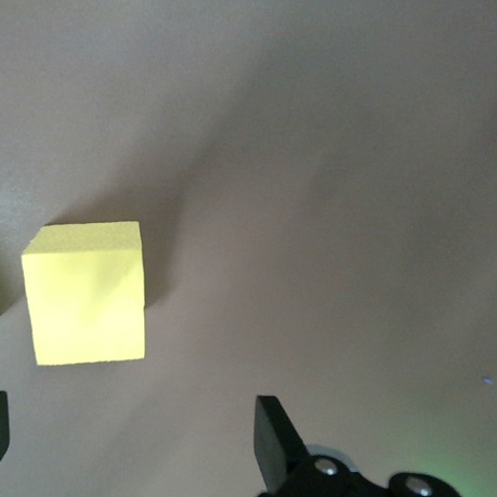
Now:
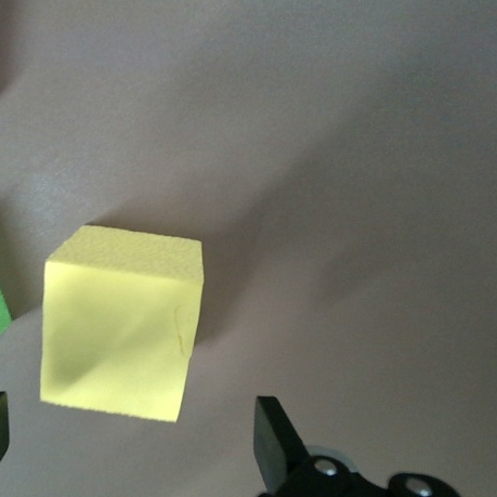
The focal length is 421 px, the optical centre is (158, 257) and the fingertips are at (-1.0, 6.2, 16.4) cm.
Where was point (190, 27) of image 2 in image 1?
[96, 58]
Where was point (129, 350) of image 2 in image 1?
[98, 312]
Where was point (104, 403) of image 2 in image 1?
[87, 356]
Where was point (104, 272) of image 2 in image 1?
[67, 254]
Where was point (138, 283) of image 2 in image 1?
[93, 258]
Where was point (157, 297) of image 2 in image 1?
[110, 266]
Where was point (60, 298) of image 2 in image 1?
[37, 282]
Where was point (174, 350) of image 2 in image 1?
[132, 304]
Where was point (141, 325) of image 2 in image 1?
[102, 291]
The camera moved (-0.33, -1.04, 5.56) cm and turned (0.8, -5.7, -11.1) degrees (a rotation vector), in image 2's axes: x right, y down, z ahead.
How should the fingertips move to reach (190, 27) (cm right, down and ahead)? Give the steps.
Match in image 1: (96, 58)
Lens distortion: small
With the camera's turn undone = (96, 58) rotated by (-0.8, 5.7, 11.1) degrees = (177, 62)
Parallax in y = 62 - 27 = 35 px
Pixels from centre = 62 - 257 = -195 px
Depth = (focal length · move down - pixels from centre · move ahead) / parallax = (421 · (-1.04) - (-195) · 5.56) / 35 = (-437.84 - (-1084.2)) / 35 = 646.36 / 35 = 18.5 cm
Right of the camera = (x - centre x) · depth / focal length = (190 - 158) · 18.5 / 421 = 1.4 cm
Down from the camera = (y - centre y) · depth / focal length = (27 - 257) · 18.5 / 421 = -10.1 cm
From the fingertips = (right, down, depth) - fingertips = (1.4, -10.1, 18.5) - (-1.0, 6.2, 16.4) = (2.4, -16.3, 2.1) cm
Is that point where the fingertips would close? no
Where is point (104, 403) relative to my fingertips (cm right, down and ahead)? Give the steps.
Match in image 1: (87, 356)
Lens distortion: small
With the camera's turn undone = (87, 356) rotated by (-0.8, 5.7, 11.1) degrees = (111, 349)
Parallax in y = 349 - 403 = -54 px
Pixels from centre = 349 - 257 = 92 px
Depth = (focal length · move down - pixels from centre · move ahead) / parallax = (421 · (-1.04) - 92 · 5.56) / (-54) = (-437.84 - 511.52) / (-54) = -949.36 / (-54) = 17.6 cm
Right of the camera = (x - centre x) · depth / focal length = (104 - 158) · 17.6 / 421 = -2.3 cm
Down from the camera = (y - centre y) · depth / focal length = (403 - 257) · 17.6 / 421 = 6.1 cm
From the fingertips = (right, down, depth) - fingertips = (-2.3, 6.1, 17.6) - (-1.0, 6.2, 16.4) = (-1.3, -0.1, 1.2) cm
Is that point where the fingertips would close? maybe
